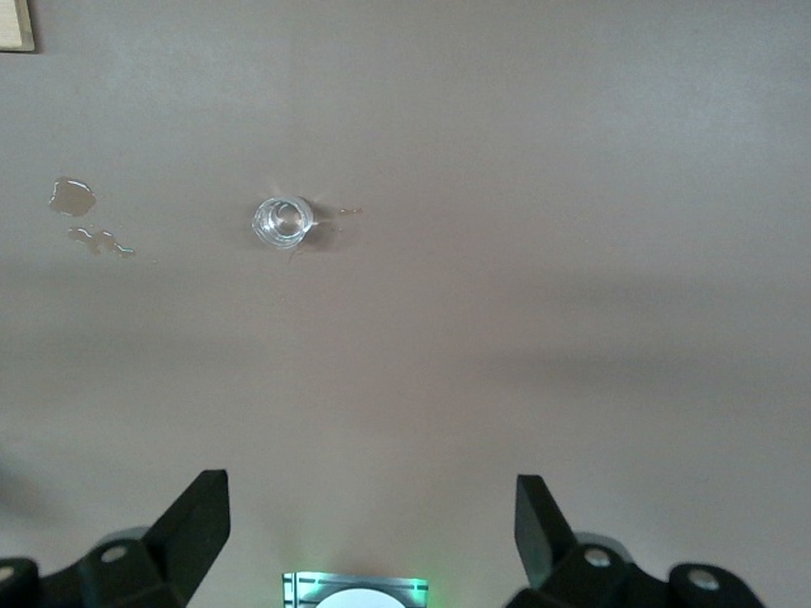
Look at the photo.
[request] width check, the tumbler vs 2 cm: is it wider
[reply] yes
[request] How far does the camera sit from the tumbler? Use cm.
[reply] roughly 52.2 cm
